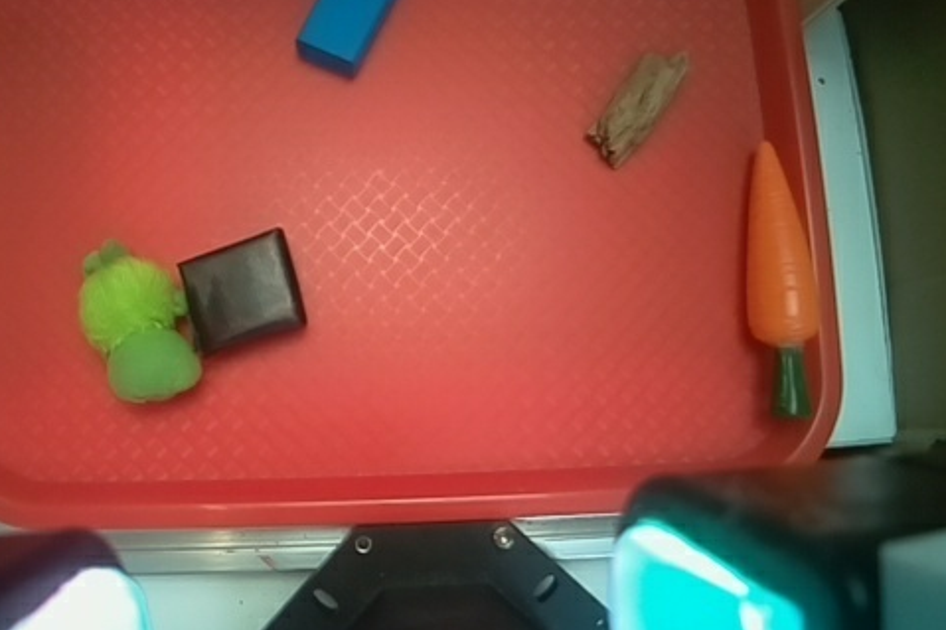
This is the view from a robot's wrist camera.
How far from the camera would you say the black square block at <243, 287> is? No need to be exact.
The black square block at <243, 287> sits about 29 cm away.
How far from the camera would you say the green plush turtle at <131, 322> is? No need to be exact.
The green plush turtle at <131, 322> sits about 28 cm away.
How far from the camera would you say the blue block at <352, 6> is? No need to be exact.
The blue block at <352, 6> sits about 31 cm away.
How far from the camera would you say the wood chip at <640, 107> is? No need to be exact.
The wood chip at <640, 107> sits about 31 cm away.
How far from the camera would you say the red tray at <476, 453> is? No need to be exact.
The red tray at <476, 453> sits about 30 cm away.
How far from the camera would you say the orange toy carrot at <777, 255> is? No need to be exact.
The orange toy carrot at <777, 255> sits about 29 cm away.
